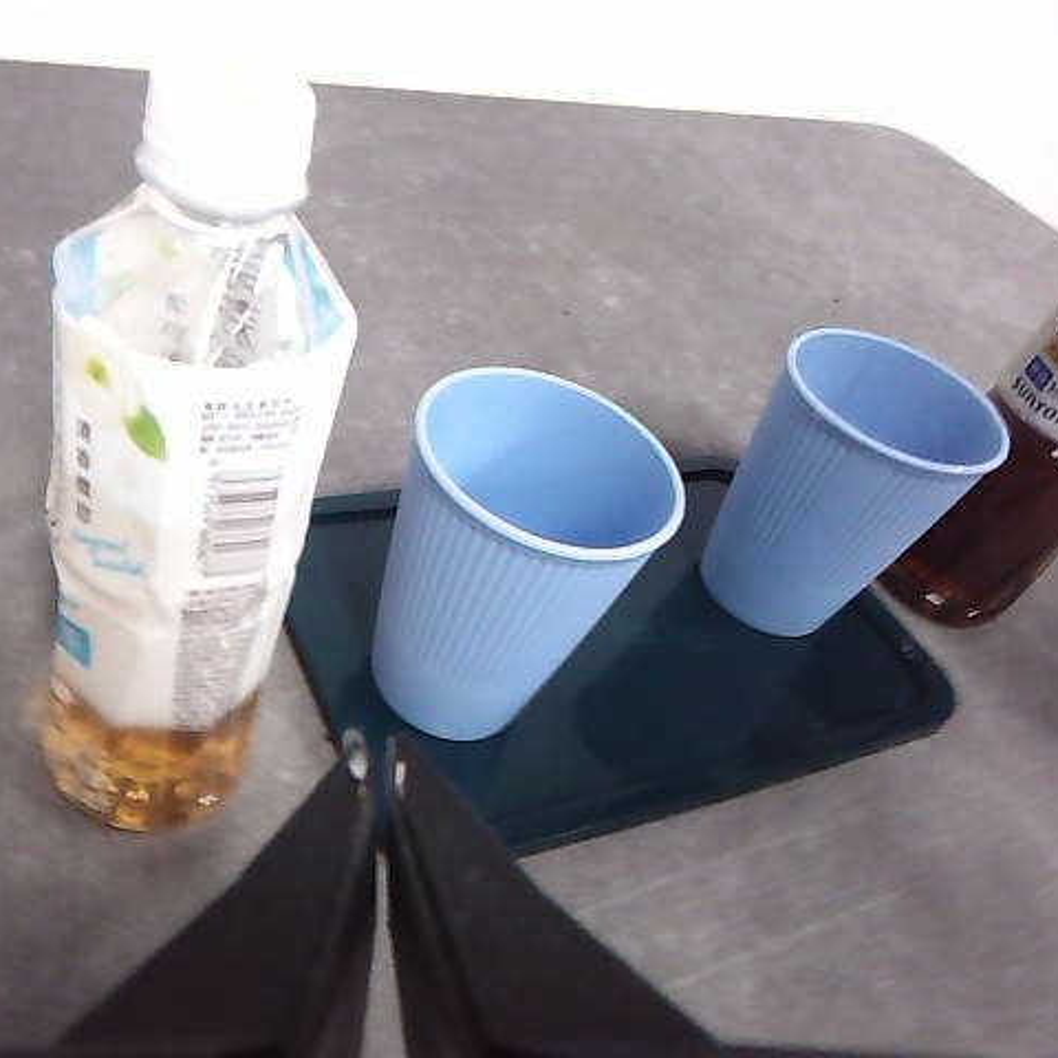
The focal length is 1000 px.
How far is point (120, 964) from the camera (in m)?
0.274
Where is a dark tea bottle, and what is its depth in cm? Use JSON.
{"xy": [966, 571], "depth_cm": 44.4}
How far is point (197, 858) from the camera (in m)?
0.301
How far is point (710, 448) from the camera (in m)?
0.518
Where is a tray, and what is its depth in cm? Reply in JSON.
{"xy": [677, 710], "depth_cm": 38.2}
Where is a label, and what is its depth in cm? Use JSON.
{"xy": [186, 463], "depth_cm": 20.6}
